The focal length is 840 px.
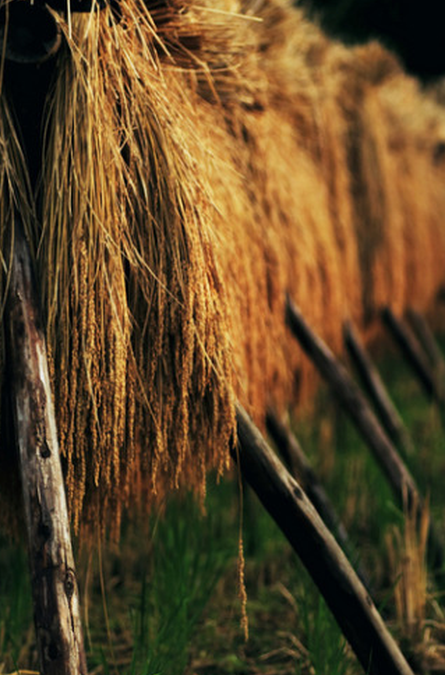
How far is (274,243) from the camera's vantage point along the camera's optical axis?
8.28ft

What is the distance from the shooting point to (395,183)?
4729 millimetres

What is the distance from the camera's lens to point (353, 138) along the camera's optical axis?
4.05 m

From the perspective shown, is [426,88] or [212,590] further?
[426,88]

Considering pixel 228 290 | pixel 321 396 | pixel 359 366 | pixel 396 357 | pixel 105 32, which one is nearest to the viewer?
pixel 105 32

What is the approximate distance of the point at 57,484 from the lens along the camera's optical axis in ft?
4.48

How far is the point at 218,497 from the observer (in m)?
3.26

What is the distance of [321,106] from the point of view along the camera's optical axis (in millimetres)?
3569

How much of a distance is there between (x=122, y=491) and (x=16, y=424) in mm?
428

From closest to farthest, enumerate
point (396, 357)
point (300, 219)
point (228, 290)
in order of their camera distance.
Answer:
point (228, 290) < point (300, 219) < point (396, 357)

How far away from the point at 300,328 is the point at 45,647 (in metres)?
1.57

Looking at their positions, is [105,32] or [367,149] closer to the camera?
[105,32]

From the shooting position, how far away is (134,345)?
5.22ft

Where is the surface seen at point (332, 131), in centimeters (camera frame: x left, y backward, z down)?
(-49, -370, -92)

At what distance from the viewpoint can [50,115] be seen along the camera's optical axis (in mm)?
1514

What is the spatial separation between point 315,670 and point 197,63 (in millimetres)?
1419

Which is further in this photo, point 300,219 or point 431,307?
point 431,307

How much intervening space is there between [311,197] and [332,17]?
0.85 metres

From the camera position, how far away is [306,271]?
319cm

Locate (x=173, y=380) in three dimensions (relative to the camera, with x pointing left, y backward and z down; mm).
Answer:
(93, -1608, 80)

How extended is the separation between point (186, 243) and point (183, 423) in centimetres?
34

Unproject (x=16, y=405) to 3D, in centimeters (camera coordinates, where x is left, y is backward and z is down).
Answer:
(34, -139, 11)

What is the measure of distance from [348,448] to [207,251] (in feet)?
8.59
